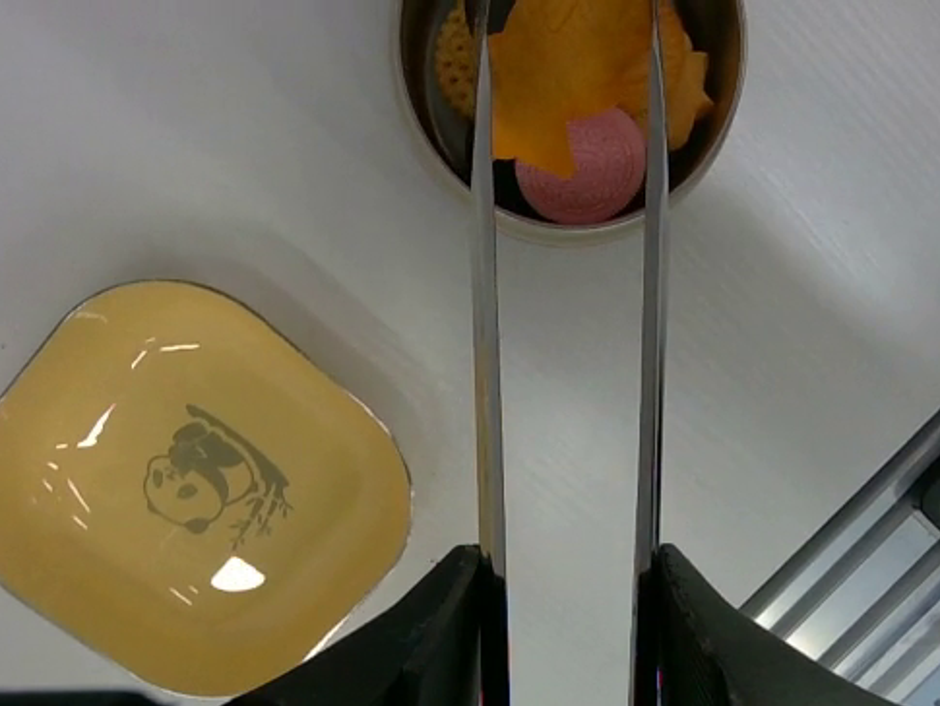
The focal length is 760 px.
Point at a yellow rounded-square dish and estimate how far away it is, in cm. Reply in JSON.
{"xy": [177, 489], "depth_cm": 30.5}
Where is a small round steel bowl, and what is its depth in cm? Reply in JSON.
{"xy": [694, 160], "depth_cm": 25.3}
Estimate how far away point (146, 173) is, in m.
0.277
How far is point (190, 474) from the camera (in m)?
0.304
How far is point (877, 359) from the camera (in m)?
0.324
